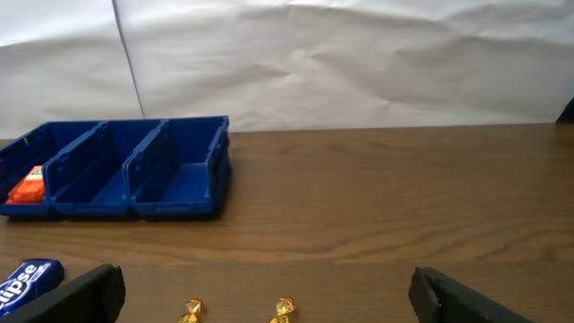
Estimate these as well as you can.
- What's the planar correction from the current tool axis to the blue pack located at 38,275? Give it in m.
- Left 0.223 meters / down 0.150 meters
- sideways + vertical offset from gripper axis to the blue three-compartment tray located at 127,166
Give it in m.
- Left 0.170 meters / down 0.089 meters
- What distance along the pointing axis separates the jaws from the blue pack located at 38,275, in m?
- Around 0.133 meters
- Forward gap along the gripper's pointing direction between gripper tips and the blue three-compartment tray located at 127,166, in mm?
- Around 241 millimeters
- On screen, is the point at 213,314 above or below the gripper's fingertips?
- Below
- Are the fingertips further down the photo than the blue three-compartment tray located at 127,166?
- Yes
